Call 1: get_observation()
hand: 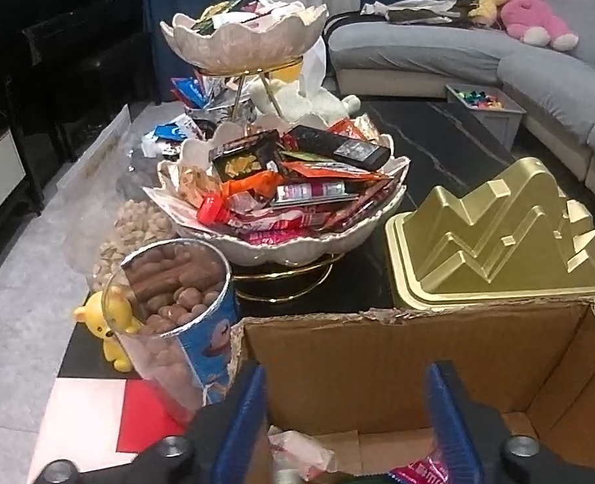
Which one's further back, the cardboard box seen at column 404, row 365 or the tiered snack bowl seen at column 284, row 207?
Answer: the tiered snack bowl
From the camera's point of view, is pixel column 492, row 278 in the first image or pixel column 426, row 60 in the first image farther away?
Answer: pixel column 426, row 60 in the first image
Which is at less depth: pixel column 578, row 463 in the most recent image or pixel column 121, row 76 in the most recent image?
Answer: pixel column 578, row 463 in the most recent image
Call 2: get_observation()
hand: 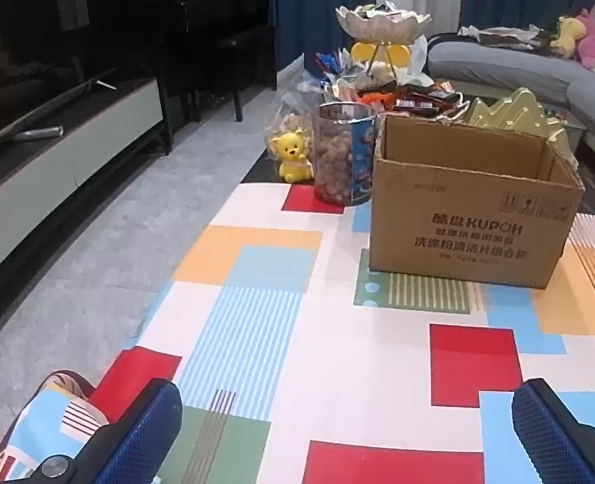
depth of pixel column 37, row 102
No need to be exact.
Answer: approx. 1.37 m
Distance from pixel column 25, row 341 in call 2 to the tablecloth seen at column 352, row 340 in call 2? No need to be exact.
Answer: approx. 1.05 m
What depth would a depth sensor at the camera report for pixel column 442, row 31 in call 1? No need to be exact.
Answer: approx. 1.62 m
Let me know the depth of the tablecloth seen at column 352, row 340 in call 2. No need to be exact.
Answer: approx. 0.41 m
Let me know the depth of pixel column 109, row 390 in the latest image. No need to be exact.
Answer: approx. 0.37 m
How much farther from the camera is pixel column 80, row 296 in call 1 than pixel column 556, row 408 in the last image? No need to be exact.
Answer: 0.98 m
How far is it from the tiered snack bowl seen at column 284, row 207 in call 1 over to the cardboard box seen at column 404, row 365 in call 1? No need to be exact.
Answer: approx. 0.20 m
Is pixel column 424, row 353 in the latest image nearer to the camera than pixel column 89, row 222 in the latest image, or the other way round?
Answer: pixel column 424, row 353 in the latest image
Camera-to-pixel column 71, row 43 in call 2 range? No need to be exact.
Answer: approx. 1.45 m
